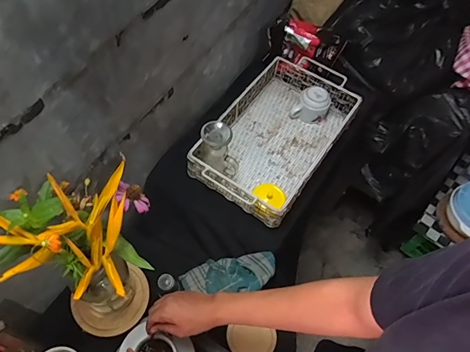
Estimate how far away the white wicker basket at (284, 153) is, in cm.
85.9
